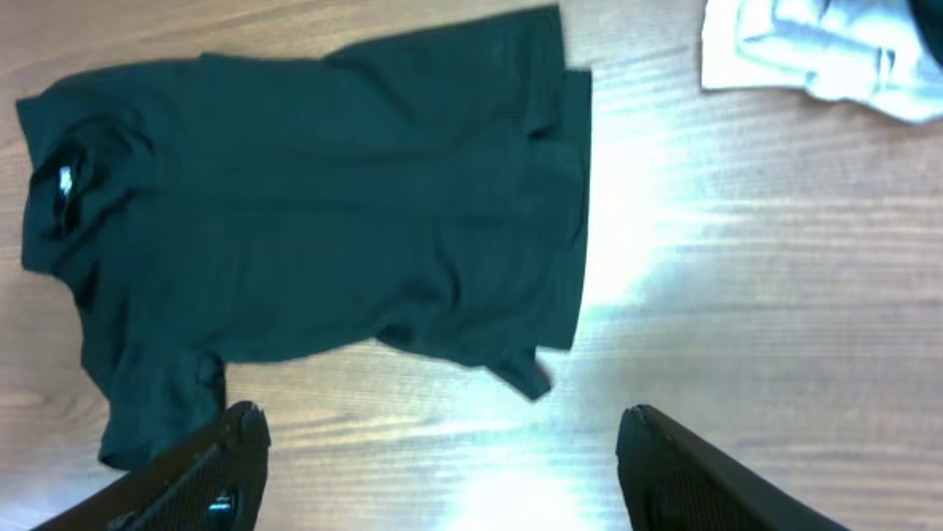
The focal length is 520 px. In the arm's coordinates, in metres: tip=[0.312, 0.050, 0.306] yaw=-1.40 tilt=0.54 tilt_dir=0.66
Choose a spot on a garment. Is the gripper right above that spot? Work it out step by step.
Garment: at (291, 208)
Going straight down, the gripper lands at: (555, 303)
Offset right in the image ≈ -0.235 m
Offset up in the image ≈ 0.081 m
Image right, in the arm's axes = (cos(yaw), sin(yaw)) = (cos(-1.40), sin(-1.40)) = (0.170, -0.985)
Image up, in the arm's axes = (-sin(yaw), cos(yaw)) = (0.985, 0.170)
Move = offset right · image right + offset up · image up = -0.235 · (0.170, -0.985) + 0.081 · (0.985, 0.170) = (0.040, 0.245) m
Goal = tip + move = (0.312, 0.050) + (0.040, 0.245) = (0.352, 0.295) m
Length of the move = √(0.040² + 0.245²) = 0.248 m
Lined up (within 0.02 m)? 0.248 ≥ 0.02, so no
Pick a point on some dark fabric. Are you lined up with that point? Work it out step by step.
Dark fabric: at (931, 16)
Going straight down, the gripper lands at: (555, 303)
Offset right in the image ≈ 0.200 m
Offset up in the image ≈ 0.161 m
Image right, in the arm's axes = (cos(yaw), sin(yaw)) = (cos(-1.40), sin(-1.40)) = (0.170, -0.985)
Image up, in the arm's axes = (-sin(yaw), cos(yaw)) = (0.985, 0.170)
Move = offset right · image right + offset up · image up = 0.200 · (0.170, -0.985) + 0.161 · (0.985, 0.170) = (0.193, -0.170) m
Goal = tip + move = (0.312, 0.050) + (0.193, -0.170) = (0.505, -0.120) m
Length of the move = √(0.193² + (-0.170)²) = 0.257 m
Lined up (within 0.02 m)? 0.257 ≥ 0.02, so no
